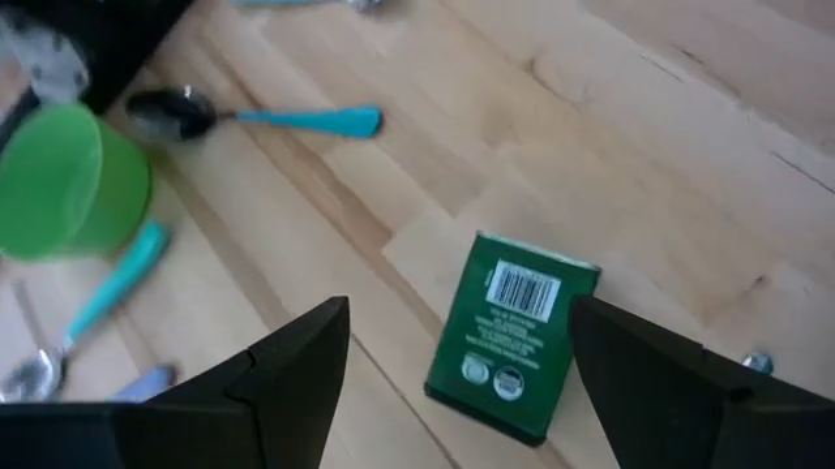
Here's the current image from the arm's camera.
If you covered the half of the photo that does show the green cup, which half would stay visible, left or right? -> Right
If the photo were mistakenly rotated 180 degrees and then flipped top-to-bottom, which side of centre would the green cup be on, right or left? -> Right
